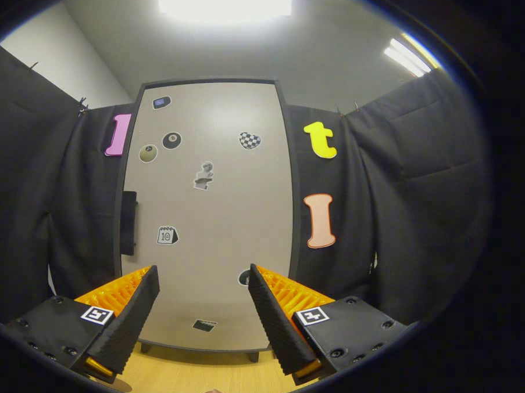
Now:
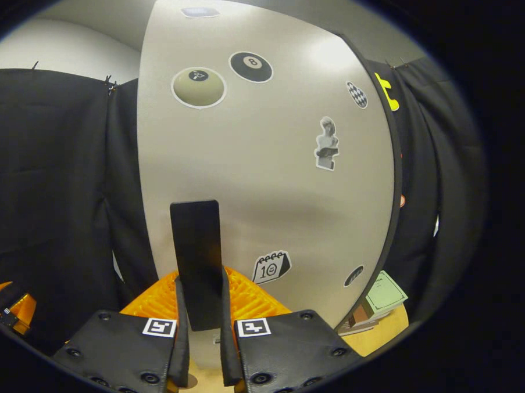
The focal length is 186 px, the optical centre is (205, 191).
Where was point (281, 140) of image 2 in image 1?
[169, 174]
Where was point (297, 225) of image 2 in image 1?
[173, 213]
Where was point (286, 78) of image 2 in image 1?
[183, 144]
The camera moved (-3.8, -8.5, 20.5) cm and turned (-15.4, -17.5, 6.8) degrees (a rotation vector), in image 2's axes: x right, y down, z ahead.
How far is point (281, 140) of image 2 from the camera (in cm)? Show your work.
Same point in image 1: (169, 174)
Lens distortion: too large to triangulate
Estimated depth ≈ 15.2 cm
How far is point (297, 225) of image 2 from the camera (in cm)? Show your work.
Same point in image 1: (173, 213)
Lens distortion: too large to triangulate
Estimated depth ≈ 15.8 cm
